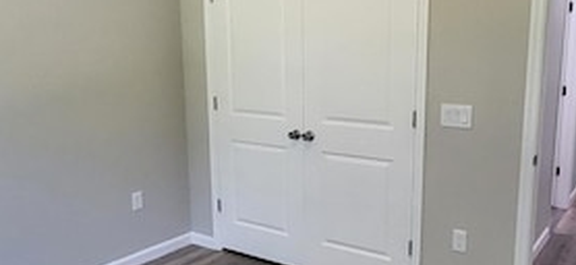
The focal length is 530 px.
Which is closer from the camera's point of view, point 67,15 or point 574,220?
point 67,15

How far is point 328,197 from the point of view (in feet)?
10.2

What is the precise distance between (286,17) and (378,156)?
3.14ft

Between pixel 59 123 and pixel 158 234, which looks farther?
pixel 158 234

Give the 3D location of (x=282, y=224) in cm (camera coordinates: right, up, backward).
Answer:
(-2, -59, -337)

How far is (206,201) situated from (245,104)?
2.64ft

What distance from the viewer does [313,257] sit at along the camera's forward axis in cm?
325

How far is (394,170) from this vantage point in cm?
280

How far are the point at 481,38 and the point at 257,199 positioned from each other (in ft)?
5.75

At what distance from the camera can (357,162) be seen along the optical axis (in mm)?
2956

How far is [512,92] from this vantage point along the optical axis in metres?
2.35

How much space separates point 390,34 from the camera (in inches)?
106

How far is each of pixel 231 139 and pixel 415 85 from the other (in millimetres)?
1364

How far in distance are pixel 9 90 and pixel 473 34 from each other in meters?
2.28

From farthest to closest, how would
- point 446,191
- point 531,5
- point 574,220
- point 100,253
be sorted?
point 574,220 > point 100,253 > point 446,191 > point 531,5

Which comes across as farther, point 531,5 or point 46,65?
point 46,65

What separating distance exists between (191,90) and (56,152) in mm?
961

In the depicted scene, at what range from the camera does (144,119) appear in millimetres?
3402

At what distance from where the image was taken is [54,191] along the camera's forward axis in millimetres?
3003

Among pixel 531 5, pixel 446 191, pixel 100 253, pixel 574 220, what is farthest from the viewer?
pixel 574 220

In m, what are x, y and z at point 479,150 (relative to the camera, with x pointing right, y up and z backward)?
(0.94, -0.09, -2.49)

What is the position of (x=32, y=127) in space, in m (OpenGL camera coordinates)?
(-1.31, 0.02, -2.86)

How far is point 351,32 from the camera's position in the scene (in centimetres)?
283
